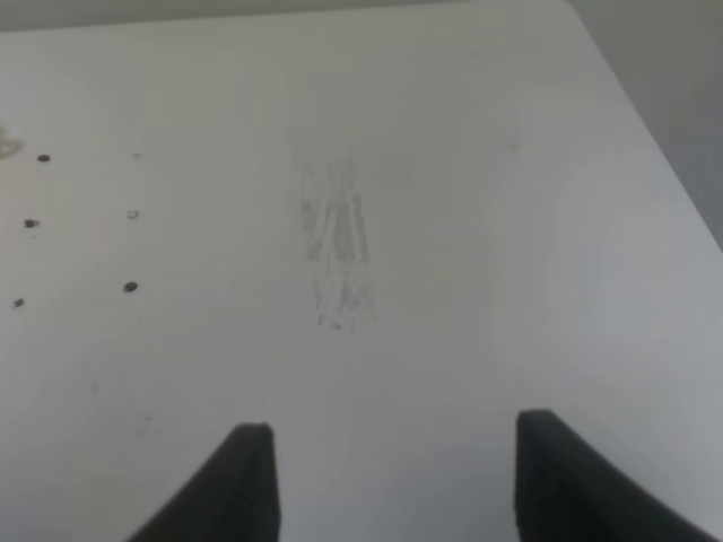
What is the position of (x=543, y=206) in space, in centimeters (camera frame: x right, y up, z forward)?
(13.4, 5.1, 49.7)

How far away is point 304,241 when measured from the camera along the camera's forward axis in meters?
0.475

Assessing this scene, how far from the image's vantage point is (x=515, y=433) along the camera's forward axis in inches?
15.01

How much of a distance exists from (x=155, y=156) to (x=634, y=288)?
364 millimetres

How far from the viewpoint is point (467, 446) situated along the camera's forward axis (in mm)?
376

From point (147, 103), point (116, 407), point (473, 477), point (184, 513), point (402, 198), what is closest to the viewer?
point (184, 513)

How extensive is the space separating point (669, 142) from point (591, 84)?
11.3cm

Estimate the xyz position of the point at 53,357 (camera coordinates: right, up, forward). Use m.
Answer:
(-0.184, -0.049, 0.414)

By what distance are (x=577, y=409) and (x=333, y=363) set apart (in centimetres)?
14.3

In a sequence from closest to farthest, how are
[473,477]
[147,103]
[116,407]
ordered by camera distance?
[473,477]
[116,407]
[147,103]

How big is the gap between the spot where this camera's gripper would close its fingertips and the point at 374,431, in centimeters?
26.8

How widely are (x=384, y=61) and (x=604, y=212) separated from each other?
0.246 m

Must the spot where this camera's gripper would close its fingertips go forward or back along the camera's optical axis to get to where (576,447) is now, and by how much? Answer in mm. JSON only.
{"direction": "back", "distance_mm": 19}

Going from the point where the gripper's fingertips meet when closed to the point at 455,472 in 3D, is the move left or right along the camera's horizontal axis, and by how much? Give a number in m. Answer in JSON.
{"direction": "right", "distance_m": 0.047}

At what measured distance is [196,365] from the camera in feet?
1.344

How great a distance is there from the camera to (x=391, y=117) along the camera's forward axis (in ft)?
1.852

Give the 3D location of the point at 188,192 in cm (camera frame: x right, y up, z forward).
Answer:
(-12.7, 6.2, 50.7)

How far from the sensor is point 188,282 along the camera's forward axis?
17.75 inches

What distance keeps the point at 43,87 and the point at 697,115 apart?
57.9 centimetres

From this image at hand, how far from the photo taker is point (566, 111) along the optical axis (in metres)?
0.570

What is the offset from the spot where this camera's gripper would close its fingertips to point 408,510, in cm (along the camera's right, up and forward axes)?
(2.1, -9.1, 23.3)

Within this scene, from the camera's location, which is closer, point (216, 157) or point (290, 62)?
point (216, 157)

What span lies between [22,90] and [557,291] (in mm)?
474

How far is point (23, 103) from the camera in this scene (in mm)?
578

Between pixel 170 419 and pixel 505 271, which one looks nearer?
pixel 170 419

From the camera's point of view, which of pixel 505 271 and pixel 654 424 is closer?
pixel 654 424

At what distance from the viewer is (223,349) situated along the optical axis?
16.41 inches
